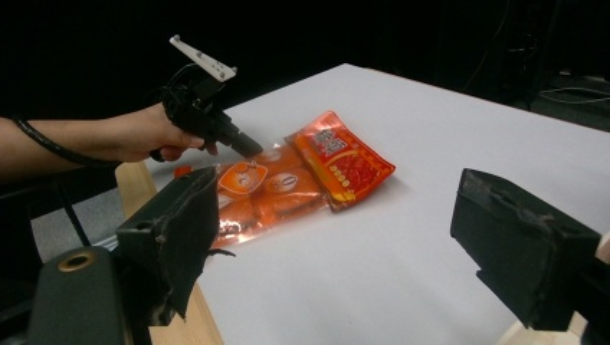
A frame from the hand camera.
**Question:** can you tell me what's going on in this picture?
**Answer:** a person's hand holds a black device over shiny orange and red packaging on a white table, with dark gripper jaws at the front of the view.

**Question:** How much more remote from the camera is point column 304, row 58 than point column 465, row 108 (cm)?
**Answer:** 96.3 centimetres

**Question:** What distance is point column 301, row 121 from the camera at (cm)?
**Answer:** 54.6 centimetres

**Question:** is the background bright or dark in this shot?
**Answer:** the background is very dark, almost black, while the tabletop is much lighter.

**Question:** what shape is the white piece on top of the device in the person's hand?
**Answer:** a long, thin bar

